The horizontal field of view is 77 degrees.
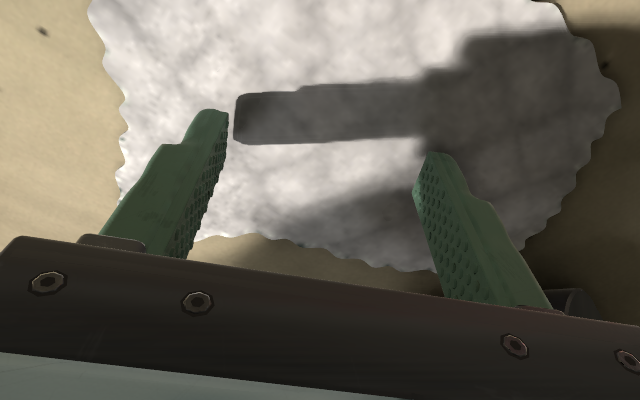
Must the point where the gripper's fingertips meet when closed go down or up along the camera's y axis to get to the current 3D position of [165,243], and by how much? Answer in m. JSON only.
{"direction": "down", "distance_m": 0.026}

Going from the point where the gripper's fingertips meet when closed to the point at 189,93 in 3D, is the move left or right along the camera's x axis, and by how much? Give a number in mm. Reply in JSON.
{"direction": "left", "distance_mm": 51}

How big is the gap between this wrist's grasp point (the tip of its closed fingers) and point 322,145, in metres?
0.010

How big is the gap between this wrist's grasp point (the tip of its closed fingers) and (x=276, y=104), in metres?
0.027

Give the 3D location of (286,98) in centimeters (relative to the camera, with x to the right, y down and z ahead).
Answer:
(-1.2, -3.8, 14.9)

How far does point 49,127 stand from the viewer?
16.0 cm

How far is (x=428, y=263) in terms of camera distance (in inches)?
7.87

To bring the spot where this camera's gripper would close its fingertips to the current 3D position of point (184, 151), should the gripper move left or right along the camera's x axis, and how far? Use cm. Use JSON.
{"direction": "left", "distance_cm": 4.1}

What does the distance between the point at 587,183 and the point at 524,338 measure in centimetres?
14.0

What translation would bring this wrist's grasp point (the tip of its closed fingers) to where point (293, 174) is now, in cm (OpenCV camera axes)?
(-1.3, 0.6, 1.7)

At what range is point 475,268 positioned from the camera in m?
0.102

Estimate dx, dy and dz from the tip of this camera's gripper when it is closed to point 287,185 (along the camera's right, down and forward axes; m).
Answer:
(-0.016, 0.011, 0.020)

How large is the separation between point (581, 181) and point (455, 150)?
0.201ft

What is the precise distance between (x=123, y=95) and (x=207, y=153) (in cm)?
6.1

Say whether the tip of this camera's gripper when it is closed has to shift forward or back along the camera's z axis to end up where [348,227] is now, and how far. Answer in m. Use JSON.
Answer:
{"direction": "forward", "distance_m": 0.034}

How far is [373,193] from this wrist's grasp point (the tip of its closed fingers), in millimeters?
34

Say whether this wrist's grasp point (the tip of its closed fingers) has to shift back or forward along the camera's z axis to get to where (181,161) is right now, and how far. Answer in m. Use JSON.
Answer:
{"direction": "back", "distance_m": 0.043}

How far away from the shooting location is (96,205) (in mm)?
182

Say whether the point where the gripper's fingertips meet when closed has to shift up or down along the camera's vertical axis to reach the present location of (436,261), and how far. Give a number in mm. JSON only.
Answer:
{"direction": "down", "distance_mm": 37}

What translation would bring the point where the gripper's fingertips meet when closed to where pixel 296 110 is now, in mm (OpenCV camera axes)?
(-11, -17, 0)
